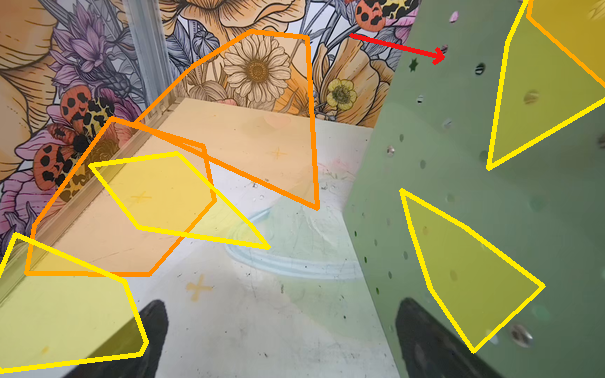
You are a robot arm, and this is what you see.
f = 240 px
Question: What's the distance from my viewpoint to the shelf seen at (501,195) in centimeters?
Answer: 12.0 centimetres

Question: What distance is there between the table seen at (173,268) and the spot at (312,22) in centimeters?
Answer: 39.8 centimetres

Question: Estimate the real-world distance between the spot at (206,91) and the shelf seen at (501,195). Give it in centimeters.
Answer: 49.6 centimetres

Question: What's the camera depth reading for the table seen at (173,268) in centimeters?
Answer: 22.5 centimetres

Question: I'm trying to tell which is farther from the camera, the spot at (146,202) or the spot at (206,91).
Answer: the spot at (206,91)

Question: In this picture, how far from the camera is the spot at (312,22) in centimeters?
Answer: 38.9 centimetres

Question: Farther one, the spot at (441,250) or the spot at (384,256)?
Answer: the spot at (384,256)

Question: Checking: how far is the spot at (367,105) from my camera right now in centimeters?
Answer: 47.7 centimetres

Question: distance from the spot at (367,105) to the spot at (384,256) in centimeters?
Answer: 33.8 centimetres

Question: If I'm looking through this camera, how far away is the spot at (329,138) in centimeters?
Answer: 42.6 centimetres

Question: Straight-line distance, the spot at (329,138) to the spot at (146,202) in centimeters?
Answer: 29.8 centimetres

